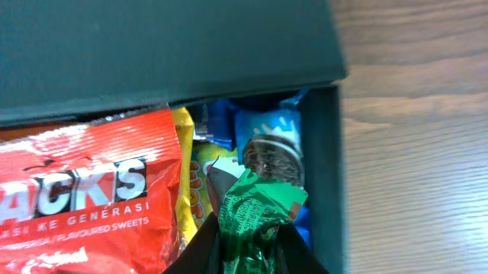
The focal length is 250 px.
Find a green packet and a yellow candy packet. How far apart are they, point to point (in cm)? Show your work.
Green packet: at (263, 201), depth: about 7.0 cm
Yellow candy packet: at (181, 118), depth: about 14.1 cm
Difference in the image plane: about 5.0 cm
Depth difference = 14.1 - 7.0 = 7.1 cm
Distance = sqrt(difference in the image plane^2 + depth difference^2) = sqrt(5.0^2 + 7.1^2) = 8.7 cm
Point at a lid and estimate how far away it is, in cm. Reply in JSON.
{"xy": [99, 55], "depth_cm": 10.8}
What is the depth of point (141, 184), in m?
0.117
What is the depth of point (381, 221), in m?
0.210
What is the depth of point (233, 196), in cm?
7.3
